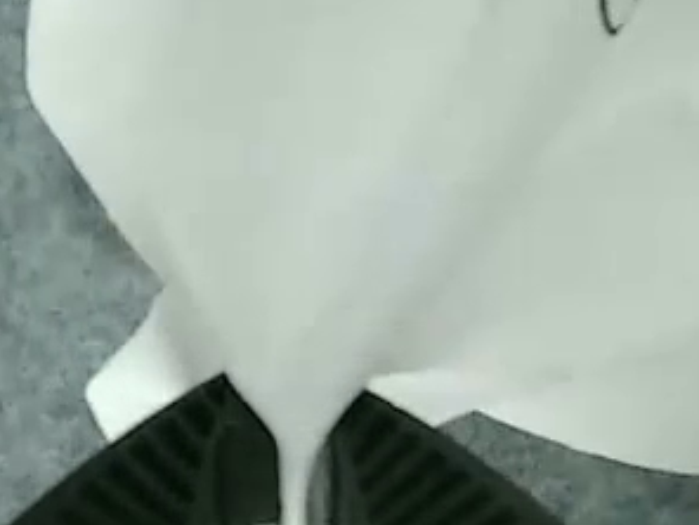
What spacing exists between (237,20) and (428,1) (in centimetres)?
2.8

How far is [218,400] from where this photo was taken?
12.7 centimetres

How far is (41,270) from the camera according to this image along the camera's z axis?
18.3 cm

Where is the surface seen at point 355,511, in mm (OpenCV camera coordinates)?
(1, 25, 109)

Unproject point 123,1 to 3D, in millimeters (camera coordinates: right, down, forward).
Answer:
(-33, -38, 152)

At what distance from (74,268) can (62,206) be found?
0.45 inches

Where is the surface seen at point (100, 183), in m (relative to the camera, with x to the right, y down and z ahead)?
(-0.039, -0.012, 0.167)

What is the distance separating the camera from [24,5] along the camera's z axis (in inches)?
6.42

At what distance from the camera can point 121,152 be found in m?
0.161

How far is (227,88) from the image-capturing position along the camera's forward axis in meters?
0.156

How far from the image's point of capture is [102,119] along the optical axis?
0.524 ft

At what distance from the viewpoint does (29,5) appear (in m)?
0.162

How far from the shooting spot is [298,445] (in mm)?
126

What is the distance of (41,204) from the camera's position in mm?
178

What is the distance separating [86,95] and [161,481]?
2.80 inches
